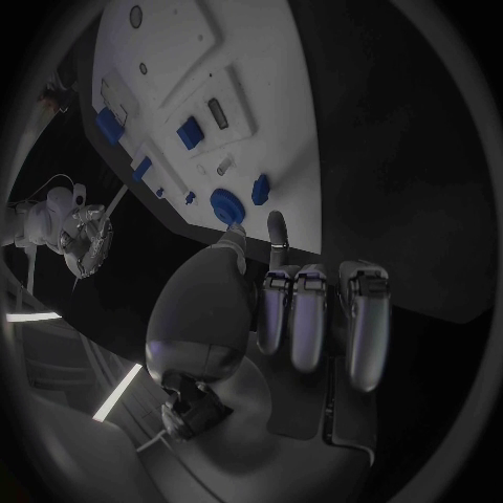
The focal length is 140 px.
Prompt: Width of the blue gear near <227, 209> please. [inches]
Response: 2.2

